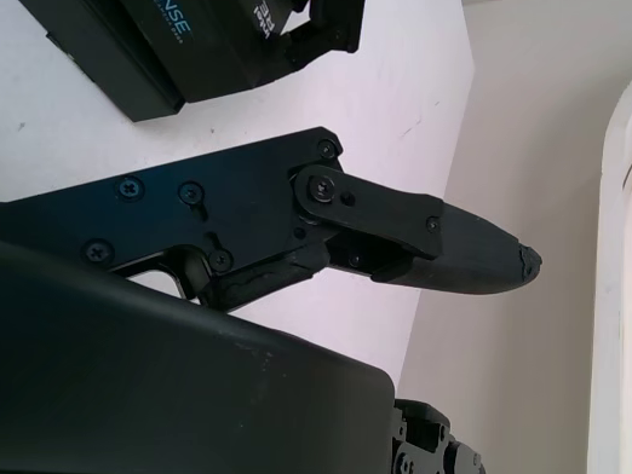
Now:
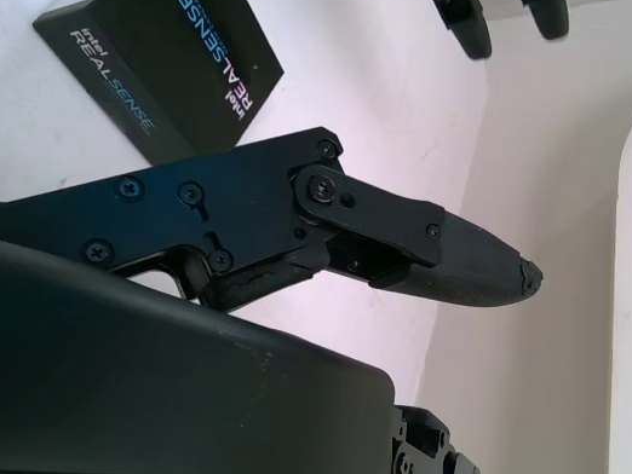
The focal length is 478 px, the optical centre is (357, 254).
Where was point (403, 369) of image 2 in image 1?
[389, 347]
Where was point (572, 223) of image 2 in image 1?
[558, 202]
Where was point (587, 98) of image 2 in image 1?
[575, 79]
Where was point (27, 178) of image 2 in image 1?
out of view
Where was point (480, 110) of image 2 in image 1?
[468, 92]
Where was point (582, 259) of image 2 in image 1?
[568, 238]
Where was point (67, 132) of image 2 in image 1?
[32, 84]
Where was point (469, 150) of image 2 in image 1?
[456, 131]
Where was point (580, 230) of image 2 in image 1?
[566, 209]
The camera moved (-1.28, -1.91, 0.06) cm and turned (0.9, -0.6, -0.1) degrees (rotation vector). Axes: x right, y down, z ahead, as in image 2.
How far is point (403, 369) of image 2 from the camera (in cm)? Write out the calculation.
Same point in image 1: (389, 347)
Lens distortion: small
With the camera's turn undone = (389, 347) rotated by (-0.9, 0.6, 0.1) degrees = (394, 355)
Shift in y = 355 - 369 = -14 px
Pixels from centre = 355 - 254 = 101 px
Depth = (focal length × move down - pixels from centre × move ahead) / shift = (478 × (-1.91) - 101 × 0.06) / (-14) = (-912.98 - 6.06) / (-14) = -919.04 / (-14) = 65.6 cm
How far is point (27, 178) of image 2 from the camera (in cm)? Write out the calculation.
Same point in image 1: out of view, so can't triangulate
Depth by eye ≈ 21.3 cm
